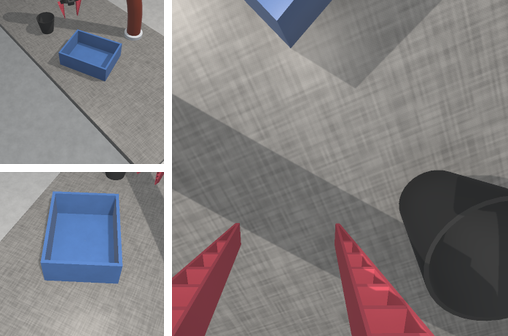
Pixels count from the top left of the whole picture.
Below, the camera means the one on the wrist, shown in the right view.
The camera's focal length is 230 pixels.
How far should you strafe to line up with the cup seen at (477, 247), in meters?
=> right 0.153 meters
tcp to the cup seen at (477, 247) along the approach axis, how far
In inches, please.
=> about 1.1 inches
